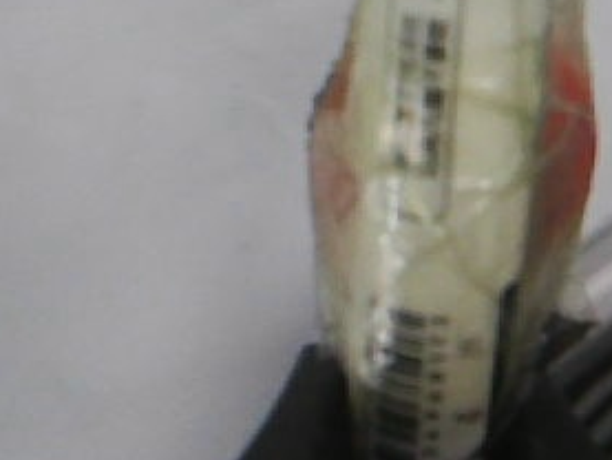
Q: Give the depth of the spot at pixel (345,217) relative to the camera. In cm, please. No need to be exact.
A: 9 centimetres
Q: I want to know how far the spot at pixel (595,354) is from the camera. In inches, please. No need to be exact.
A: 13 inches
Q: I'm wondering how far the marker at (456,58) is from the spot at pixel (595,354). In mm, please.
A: 272 millimetres
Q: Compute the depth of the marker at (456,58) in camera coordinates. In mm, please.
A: 82 millimetres
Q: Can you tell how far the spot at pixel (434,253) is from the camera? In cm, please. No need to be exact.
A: 9 centimetres
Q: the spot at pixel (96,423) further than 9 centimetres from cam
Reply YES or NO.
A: YES
